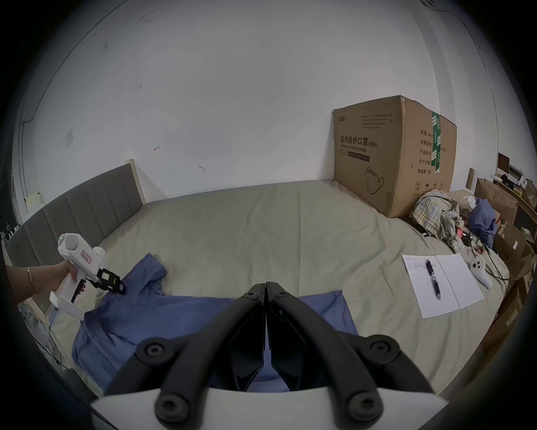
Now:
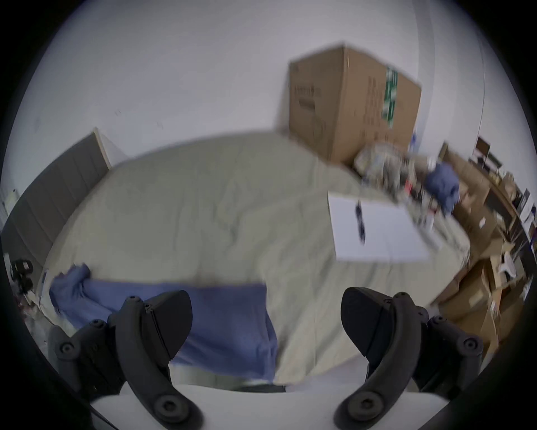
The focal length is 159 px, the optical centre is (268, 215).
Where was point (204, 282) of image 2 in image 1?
hidden
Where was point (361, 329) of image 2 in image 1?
on the gripper
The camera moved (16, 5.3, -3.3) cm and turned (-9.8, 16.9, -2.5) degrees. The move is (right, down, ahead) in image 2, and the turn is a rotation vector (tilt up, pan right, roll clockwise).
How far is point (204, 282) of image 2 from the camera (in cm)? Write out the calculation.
In image 1: hidden, so can't triangulate
Depth by eye ≈ 28.7 cm
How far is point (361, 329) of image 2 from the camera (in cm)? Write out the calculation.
In image 1: it moves with the camera, so can't triangulate
Depth by eye ≈ 6.4 cm
